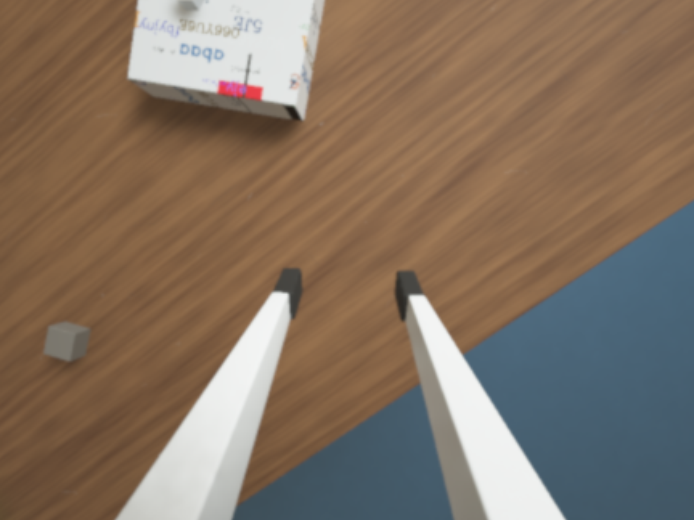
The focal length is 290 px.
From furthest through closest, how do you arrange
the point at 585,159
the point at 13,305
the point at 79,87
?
the point at 13,305 > the point at 79,87 > the point at 585,159

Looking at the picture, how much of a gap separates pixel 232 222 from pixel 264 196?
39 millimetres

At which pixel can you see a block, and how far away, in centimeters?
[66,341], 27.7 centimeters

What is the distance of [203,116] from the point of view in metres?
0.268

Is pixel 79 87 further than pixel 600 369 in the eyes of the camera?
No

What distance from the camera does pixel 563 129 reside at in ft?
0.797

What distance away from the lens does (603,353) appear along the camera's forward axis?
1069 millimetres

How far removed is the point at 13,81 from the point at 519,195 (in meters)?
0.487

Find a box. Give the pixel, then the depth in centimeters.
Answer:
(232, 28), 23.0 centimeters

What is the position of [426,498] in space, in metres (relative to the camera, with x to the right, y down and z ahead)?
(0.321, 0.945, 1.163)

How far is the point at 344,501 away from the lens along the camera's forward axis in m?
1.193

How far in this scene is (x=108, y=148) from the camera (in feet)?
0.911

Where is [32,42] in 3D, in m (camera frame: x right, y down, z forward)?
(-0.298, -0.208, 0.277)

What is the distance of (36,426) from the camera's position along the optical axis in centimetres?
30.4

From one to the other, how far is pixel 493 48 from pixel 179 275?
350 millimetres

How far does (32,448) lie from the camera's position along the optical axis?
306 mm

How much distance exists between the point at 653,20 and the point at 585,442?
1406mm

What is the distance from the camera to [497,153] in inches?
9.79

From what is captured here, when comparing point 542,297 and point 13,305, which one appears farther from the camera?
point 13,305
